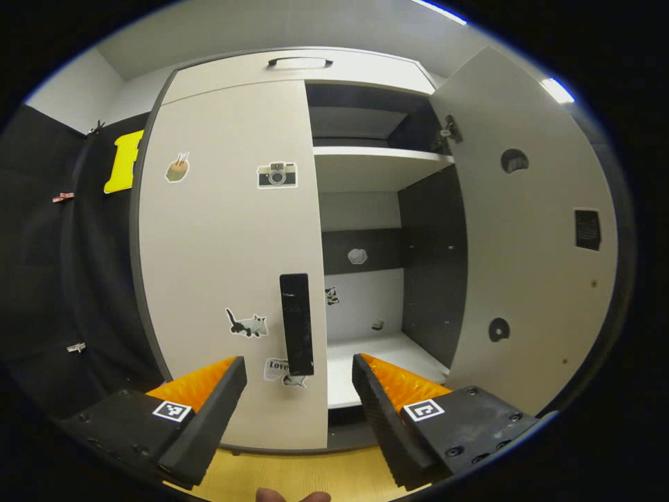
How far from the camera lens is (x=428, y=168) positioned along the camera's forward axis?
1.220 feet

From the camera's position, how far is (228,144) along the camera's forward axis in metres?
0.250

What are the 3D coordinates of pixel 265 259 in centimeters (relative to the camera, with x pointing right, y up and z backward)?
(-8.3, -1.2, -26.0)

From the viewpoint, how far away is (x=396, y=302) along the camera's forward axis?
61.5 cm

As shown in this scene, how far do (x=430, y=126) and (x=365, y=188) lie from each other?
0.247 meters

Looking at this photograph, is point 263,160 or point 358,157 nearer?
point 263,160

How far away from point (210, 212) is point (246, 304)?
142 mm

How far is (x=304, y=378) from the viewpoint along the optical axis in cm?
27.3

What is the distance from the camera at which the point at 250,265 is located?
0.844 feet

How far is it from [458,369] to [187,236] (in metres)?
0.495

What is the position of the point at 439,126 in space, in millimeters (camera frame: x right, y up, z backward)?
(201, 250, -313)

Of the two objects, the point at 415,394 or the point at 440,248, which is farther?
the point at 440,248

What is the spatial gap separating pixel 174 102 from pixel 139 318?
81.8cm

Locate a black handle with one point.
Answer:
(300,63)

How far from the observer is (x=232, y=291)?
25.4cm

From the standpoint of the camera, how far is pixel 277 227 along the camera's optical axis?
0.860 ft

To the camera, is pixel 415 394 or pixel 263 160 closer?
pixel 415 394

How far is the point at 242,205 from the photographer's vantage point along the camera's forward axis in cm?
25.5

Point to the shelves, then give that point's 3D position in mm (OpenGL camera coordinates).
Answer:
[375,157], at (71, 168, -325)
